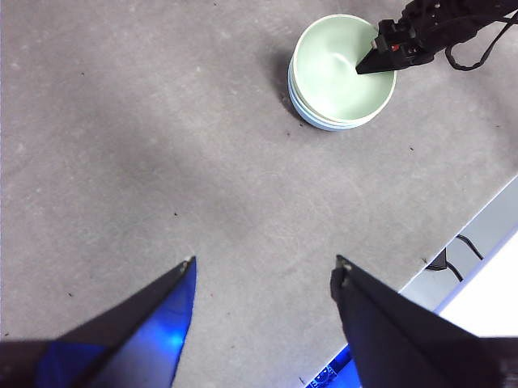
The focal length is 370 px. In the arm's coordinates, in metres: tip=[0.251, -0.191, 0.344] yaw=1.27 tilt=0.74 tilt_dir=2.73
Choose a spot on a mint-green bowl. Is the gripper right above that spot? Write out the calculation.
Mint-green bowl: pixel (342, 96)
Spot straight below the gripper: (238, 325)
Error right in the picture ≈ 0.138 m
Error up in the picture ≈ 0.298 m
Picture right, in the arm's axes = (cos(yaw), sin(yaw)) = (cos(1.27), sin(1.27)) = (0.296, 0.955)
Picture up, in the arm's axes = (-sin(yaw), cos(yaw)) = (-0.955, 0.296)
Move = error right × picture right + error up × picture up = 0.138 × (0.296, 0.955) + 0.298 × (-0.955, 0.296) = (-0.244, 0.220) m
New position = tip + move = (0.251, -0.191) + (-0.244, 0.220) = (0.007, 0.029) m
Length of the move = √((-0.244)² + 0.220²) = 0.329 m
Lined up (within 0.02 m)? 0.329 ≥ 0.02, so no
